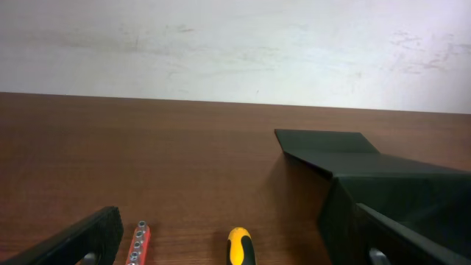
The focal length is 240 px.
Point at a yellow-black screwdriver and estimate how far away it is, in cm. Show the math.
Pixel: (241, 252)
Opposite edges: (227, 246), (252, 246)
Span in pixels = 252 - 227 = 25 px
Actual span ≈ 2.6 cm
Distance = focal length × actual span / span in pixels = 240 × 2.6 / 25 = 25.0 cm
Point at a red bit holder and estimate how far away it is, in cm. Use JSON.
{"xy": [141, 236], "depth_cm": 25.4}
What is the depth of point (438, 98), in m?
0.706
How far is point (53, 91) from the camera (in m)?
0.571
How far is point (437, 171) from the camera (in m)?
0.303
